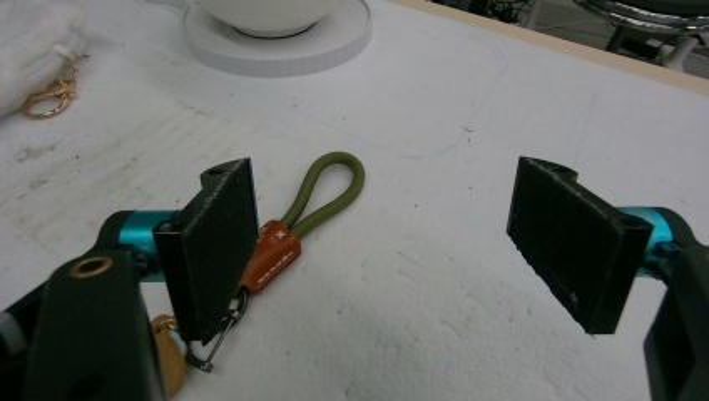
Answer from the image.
Compute the depth of the spot at (519, 293) in camera coordinates. Reply in plain English. -> Along the camera's viewing axis, the spot at (519, 293) is 0.173 meters out.
Find the depth of the spot at (383, 271). Reply in plain English. -> Looking through the camera, the spot at (383, 271) is about 0.179 meters away.
What is the Euclidean distance between the spot at (383, 271) and the spot at (519, 293)? Reply in plain English. -> The actual distance between the spot at (383, 271) and the spot at (519, 293) is close to 0.066 meters.
Range to the spot at (577, 356)? Reply in plain English. -> From where the picture was taken, the spot at (577, 356) is about 0.155 meters away.
Report the depth difference of the spot at (355, 224) with respect to the spot at (423, 324). Reply in plain English. -> Behind the spot at (423, 324), at a greater camera distance, sits the spot at (355, 224), by 0.034 meters.
Which is further into the scene, the spot at (480, 54) or the spot at (469, 343)? Reply in plain English. -> When the spot at (480, 54) and the spot at (469, 343) are compared by camera distance, the farther is the spot at (480, 54).
